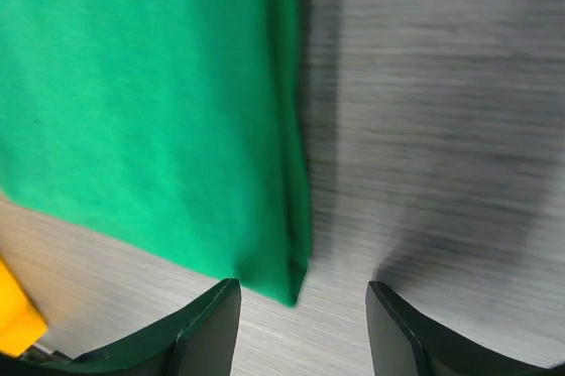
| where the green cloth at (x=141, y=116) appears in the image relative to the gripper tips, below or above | above |
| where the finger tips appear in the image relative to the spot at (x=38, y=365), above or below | above |
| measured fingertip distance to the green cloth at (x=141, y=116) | 82 mm |
